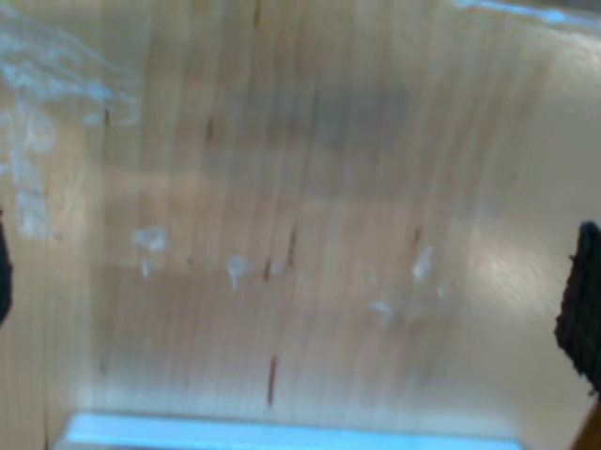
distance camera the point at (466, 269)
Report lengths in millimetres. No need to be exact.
132 mm
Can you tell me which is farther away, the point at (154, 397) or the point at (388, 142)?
the point at (154, 397)
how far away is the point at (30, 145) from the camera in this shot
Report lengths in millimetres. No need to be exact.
116 mm
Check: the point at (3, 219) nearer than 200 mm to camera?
yes
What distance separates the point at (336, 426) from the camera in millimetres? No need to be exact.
154 mm
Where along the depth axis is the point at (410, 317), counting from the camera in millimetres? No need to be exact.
137 mm
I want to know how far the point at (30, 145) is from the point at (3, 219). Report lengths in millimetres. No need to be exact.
19 mm
